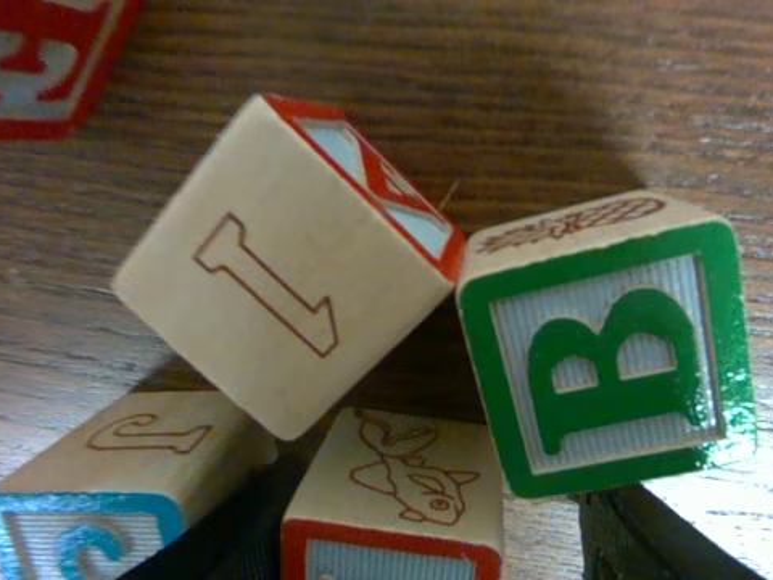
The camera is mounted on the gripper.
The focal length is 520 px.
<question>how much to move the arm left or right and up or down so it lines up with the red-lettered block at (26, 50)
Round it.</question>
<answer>2 inches left, 3 inches up</answer>
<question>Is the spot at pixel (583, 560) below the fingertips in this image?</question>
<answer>yes</answer>
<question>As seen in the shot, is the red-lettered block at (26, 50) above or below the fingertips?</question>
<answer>above</answer>
